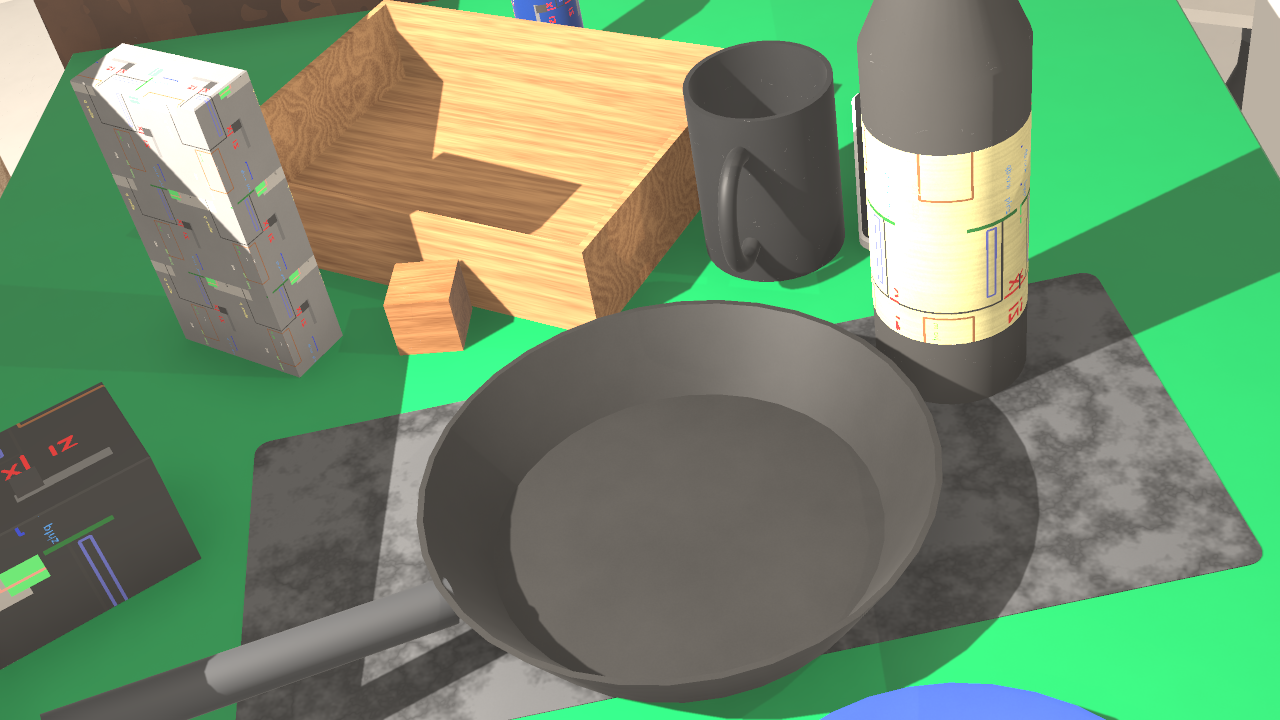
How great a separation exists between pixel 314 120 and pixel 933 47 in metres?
0.504

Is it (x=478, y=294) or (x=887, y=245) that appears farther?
(x=478, y=294)

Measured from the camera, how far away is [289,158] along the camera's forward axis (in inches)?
39.68

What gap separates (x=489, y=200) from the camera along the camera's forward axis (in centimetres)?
96.4

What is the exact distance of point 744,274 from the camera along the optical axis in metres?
0.870

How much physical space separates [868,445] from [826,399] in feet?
0.118

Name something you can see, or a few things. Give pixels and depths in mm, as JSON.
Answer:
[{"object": "pan", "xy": [638, 514], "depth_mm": 744}, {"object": "bin", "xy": [492, 156], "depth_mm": 1001}]

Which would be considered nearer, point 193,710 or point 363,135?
point 193,710

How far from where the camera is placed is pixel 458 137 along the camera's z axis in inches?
40.33

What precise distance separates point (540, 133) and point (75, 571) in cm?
42.6

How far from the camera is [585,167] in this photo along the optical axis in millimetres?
976

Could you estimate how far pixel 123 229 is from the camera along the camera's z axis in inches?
39.65

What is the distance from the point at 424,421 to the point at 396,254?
12.1 centimetres

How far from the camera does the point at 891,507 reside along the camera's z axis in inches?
28.17

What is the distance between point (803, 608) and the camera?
687 mm

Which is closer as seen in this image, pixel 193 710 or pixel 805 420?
pixel 193 710

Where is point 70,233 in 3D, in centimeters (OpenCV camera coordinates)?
(-37.2, -8.3, 101.3)

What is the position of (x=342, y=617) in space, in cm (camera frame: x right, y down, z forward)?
(-12.6, 10.9, 65.8)
